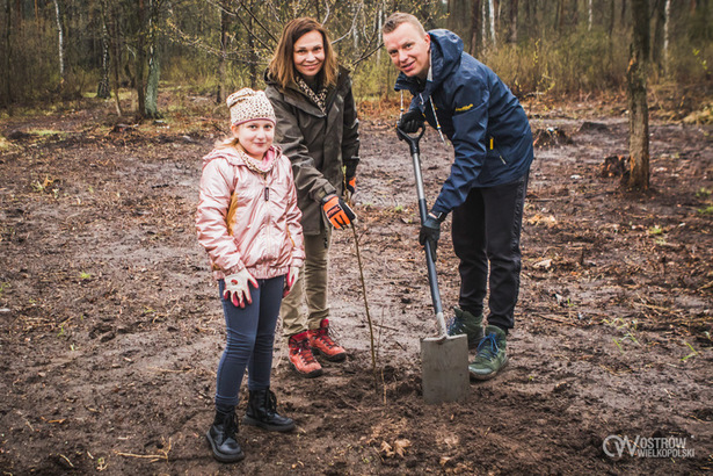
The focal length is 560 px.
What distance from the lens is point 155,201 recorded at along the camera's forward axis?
7711 mm

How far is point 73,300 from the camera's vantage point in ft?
15.1

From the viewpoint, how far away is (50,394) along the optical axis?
10.6ft

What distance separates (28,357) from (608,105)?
1504 centimetres

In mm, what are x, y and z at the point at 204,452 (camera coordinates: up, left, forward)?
(-1040, 738, 2723)

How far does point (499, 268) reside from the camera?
137 inches

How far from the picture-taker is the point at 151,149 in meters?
11.0

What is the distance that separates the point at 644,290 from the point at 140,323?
4.11 m

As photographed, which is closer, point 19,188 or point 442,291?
point 442,291

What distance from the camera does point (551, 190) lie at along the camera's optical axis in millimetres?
8094

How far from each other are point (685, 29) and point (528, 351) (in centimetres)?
1947

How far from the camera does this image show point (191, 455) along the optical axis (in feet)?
8.86

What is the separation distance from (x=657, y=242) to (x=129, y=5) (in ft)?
40.4

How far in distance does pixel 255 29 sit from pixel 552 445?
1102 centimetres

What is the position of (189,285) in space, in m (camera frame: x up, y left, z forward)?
(-0.42, 1.50, 5.02)

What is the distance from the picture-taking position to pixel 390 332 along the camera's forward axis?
4.14 metres

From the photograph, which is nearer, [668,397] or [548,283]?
[668,397]

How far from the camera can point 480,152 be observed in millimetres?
3158

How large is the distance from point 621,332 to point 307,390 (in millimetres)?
2311

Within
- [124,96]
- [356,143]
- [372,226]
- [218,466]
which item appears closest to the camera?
[218,466]

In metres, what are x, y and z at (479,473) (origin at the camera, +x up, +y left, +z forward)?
(-1.06, -0.56, 2.53)

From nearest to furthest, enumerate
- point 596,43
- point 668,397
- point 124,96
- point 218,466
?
point 218,466, point 668,397, point 596,43, point 124,96

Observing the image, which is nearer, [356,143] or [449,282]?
[356,143]
